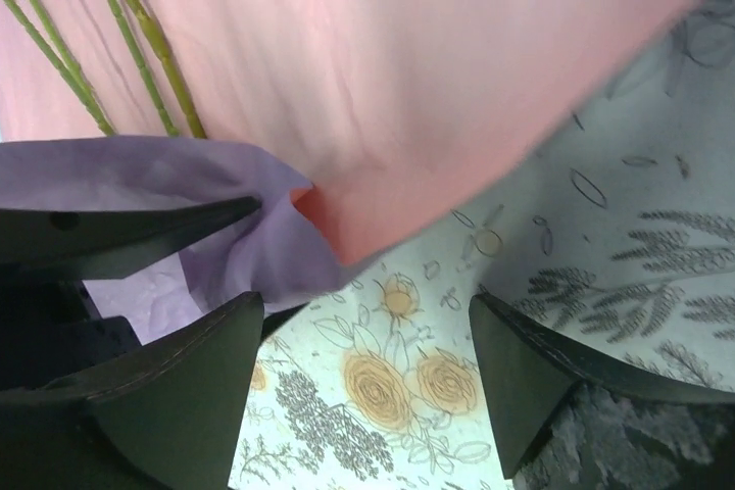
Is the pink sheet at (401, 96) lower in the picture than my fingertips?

No

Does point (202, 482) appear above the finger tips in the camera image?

No

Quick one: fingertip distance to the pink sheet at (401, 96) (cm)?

Approx. 7.0 cm

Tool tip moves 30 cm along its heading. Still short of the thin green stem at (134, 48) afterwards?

No

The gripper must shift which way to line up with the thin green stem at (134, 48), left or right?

Left

